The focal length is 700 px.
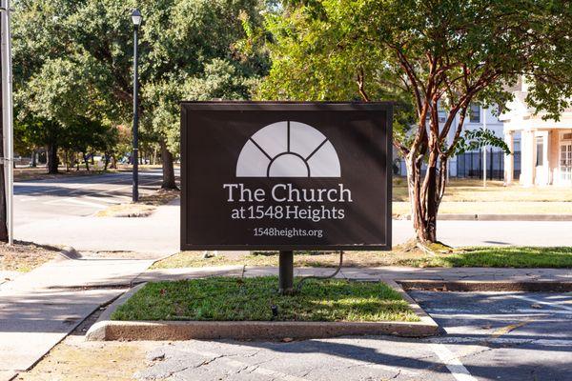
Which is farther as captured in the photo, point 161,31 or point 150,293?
point 161,31

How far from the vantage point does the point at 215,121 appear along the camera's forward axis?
7598 mm

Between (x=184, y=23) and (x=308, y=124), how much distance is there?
23151 millimetres

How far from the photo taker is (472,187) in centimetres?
3859

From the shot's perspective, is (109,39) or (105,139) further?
(105,139)

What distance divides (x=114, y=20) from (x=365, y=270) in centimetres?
2365

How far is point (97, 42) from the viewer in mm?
31547

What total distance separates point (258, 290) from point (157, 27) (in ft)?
78.6

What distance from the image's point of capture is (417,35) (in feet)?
38.6

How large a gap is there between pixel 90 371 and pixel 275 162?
118 inches

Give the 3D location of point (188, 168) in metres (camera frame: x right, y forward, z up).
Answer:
(-1.05, 7.57, 0.24)

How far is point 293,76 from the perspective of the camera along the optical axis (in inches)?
486

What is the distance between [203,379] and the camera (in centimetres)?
552

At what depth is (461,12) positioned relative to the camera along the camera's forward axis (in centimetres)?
1062

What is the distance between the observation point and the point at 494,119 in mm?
56344

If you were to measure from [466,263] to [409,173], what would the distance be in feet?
8.04

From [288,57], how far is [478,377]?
316 inches

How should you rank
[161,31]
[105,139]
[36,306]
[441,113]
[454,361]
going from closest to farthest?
[454,361] → [36,306] → [161,31] → [441,113] → [105,139]

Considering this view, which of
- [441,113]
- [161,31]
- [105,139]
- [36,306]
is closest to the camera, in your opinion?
[36,306]

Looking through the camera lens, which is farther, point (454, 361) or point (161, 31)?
point (161, 31)

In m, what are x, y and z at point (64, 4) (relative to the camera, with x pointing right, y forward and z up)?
(-10.04, 31.86, 8.44)

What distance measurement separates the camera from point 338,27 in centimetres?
1098

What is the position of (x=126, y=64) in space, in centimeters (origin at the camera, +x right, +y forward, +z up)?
(-724, 3191, 573)
